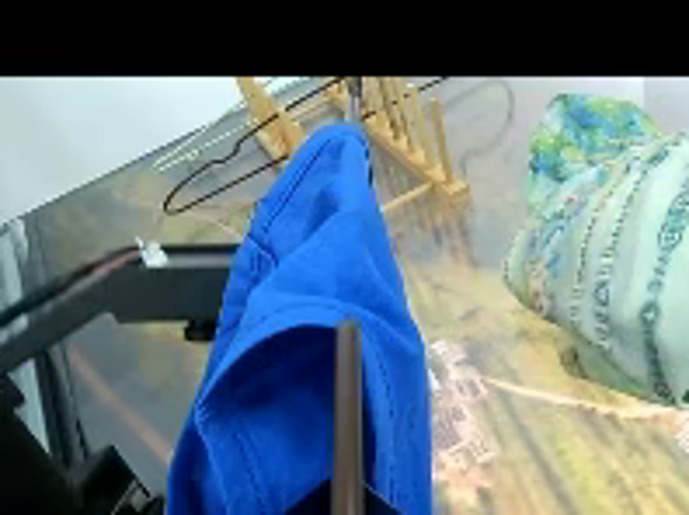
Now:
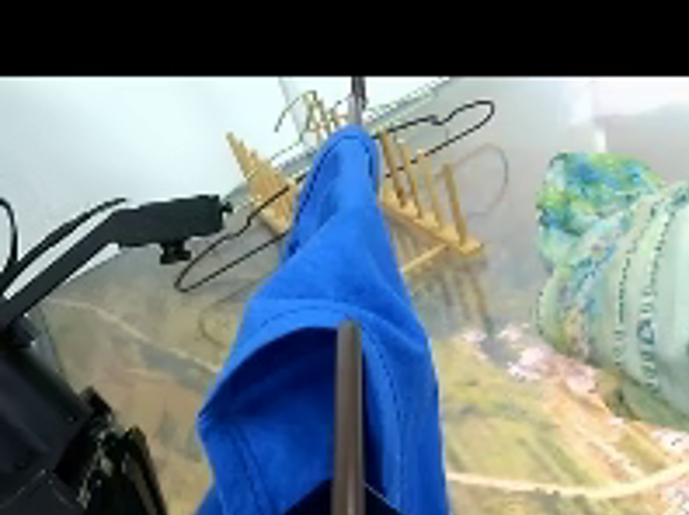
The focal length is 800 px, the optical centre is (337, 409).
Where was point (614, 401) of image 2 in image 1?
[569, 359]
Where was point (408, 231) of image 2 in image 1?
[401, 165]
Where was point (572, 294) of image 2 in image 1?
[540, 247]
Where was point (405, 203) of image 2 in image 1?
[398, 137]
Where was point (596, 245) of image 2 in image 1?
[570, 198]
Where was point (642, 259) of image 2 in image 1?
[607, 218]
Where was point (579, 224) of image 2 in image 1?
[565, 172]
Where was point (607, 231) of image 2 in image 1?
[582, 184]
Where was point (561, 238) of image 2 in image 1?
[548, 185]
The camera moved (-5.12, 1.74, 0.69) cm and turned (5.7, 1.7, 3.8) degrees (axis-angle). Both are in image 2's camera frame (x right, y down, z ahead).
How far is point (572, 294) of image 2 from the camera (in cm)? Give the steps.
Match in image 1: (540, 247)
Lens distortion: small
With the camera's turn undone = (540, 247) rotated by (-5.7, -1.7, -3.8) degrees = (504, 317)
Shift in x = 504 - 572 = -68 px
Pixels from centre = 504 - 337 = 167 px
Depth = (focal length * move right - pixels from centre * move ahead) / shift = (800 * (-5.12) - 167 * 0.69) / (-68) = (-4096 - 115.23) / (-68) = -4211.23 / (-68) = 61.9 cm
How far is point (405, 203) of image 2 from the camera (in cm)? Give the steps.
Match in image 1: (398, 137)
Lens distortion: small
With the camera's turn undone = (398, 137) rotated by (-5.7, -1.7, -3.8) degrees = (358, 221)
Shift in x = 358 - 405 = -47 px
Pixels from centre = 358 - 337 = 21 px
Depth = (focal length * move right - pixels from centre * move ahead) / shift = (800 * (-5.12) - 21 * 0.69) / (-47) = (-4096 - 14.49) / (-47) = -4110.49 / (-47) = 87.5 cm
